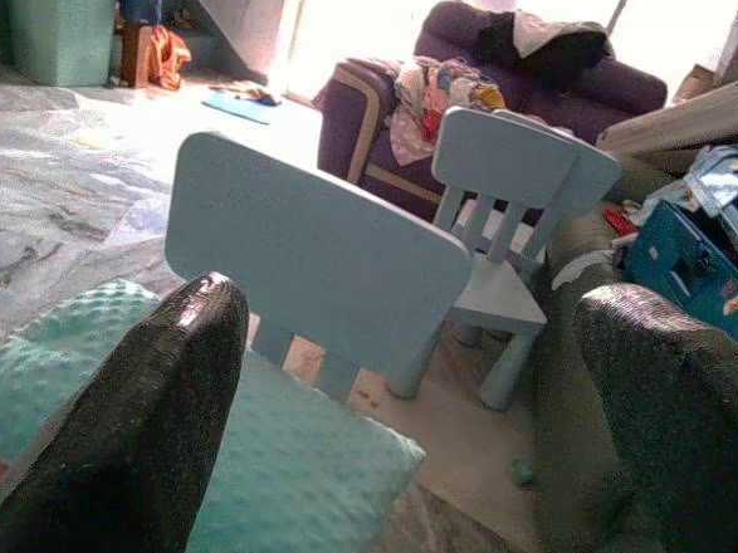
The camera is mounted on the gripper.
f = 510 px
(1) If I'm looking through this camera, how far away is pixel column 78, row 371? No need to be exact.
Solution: 19 inches
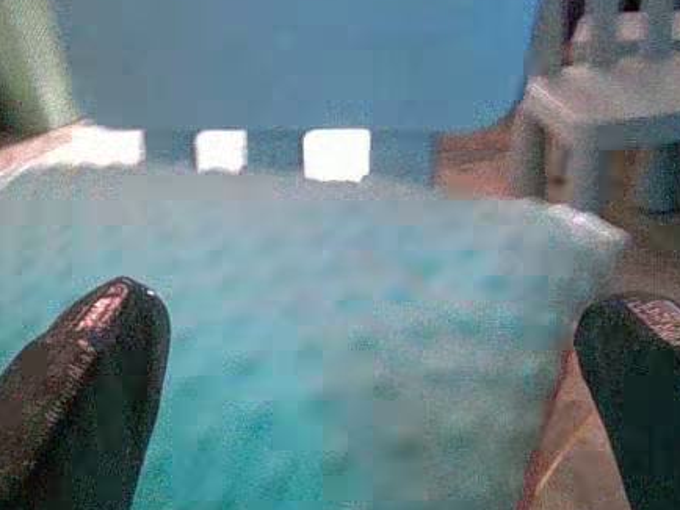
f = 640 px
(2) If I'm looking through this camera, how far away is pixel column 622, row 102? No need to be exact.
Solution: 36 inches
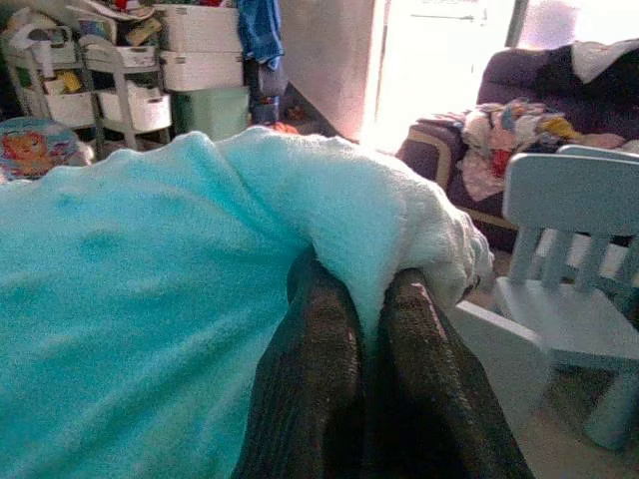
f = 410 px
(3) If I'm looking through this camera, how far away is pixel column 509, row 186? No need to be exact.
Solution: 40 inches
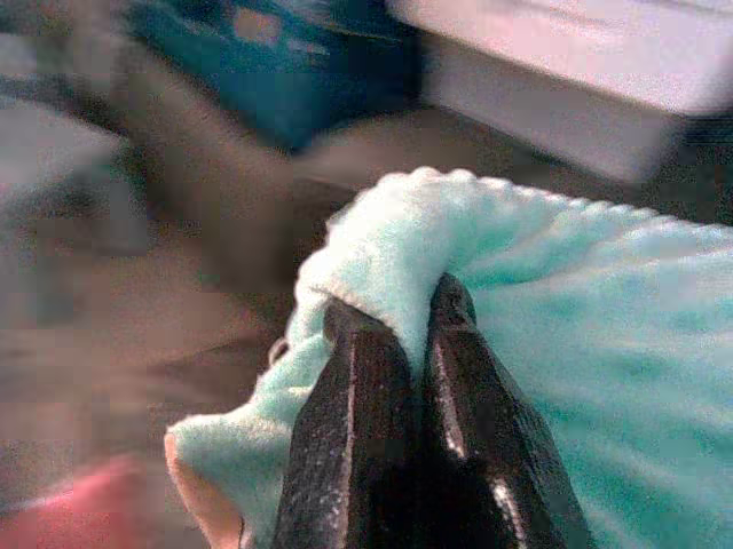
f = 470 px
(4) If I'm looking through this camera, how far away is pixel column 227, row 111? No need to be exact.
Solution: 35 inches
